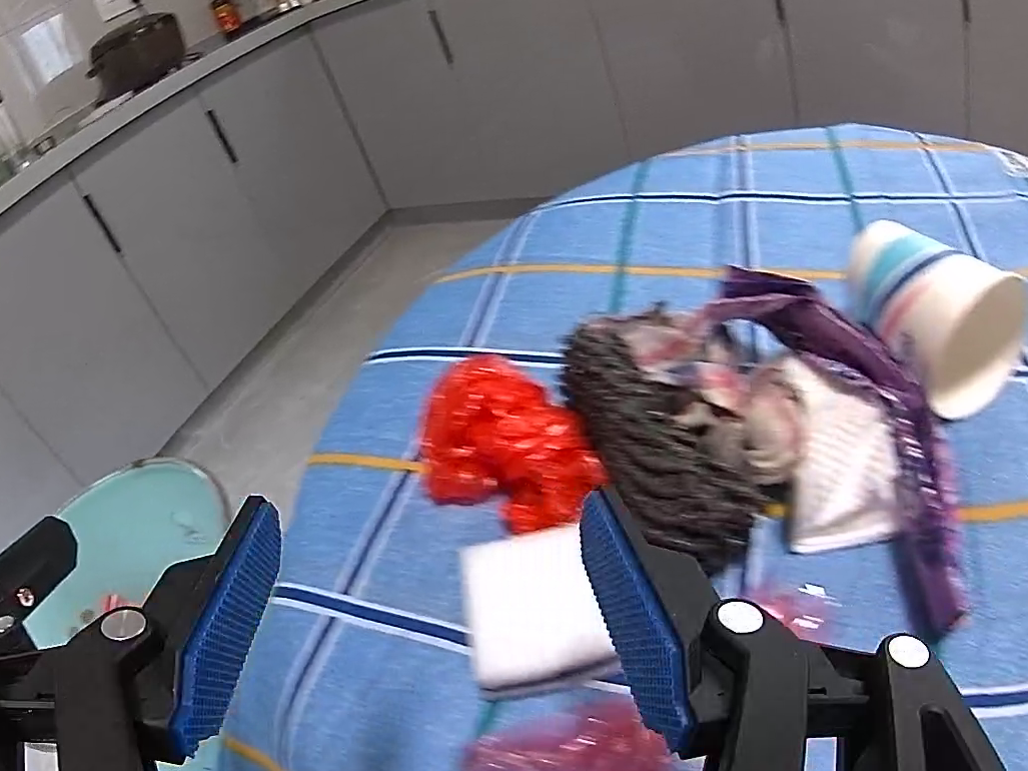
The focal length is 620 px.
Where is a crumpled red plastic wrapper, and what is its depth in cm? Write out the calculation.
Position in the image: (501, 442)
Edges: (469, 505), (548, 392)
Size in pixels = √((548 − 469)² + (505 − 392)²) = 138 px
Real size ≈ 6.0 cm
Distance from the camera = focal length × real size / size in pixels = 620 × 6.0 / 138 = 27.0 cm
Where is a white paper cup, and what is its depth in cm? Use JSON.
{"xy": [943, 319], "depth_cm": 18.0}
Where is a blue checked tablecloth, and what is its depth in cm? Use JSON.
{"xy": [874, 591], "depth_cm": 16.5}
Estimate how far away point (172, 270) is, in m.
1.35
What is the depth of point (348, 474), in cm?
30.4
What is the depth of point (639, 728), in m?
0.16
